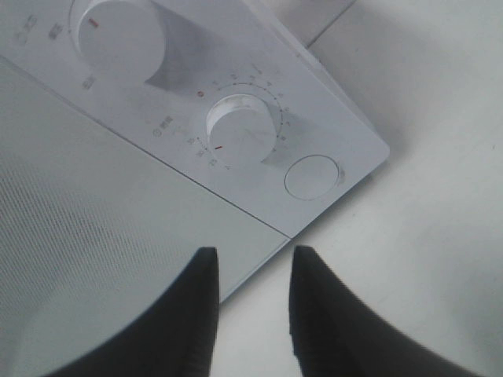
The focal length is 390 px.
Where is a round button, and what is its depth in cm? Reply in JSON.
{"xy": [311, 176], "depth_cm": 24.8}
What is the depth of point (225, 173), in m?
0.236
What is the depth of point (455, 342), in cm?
17.8
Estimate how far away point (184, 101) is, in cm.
20.6
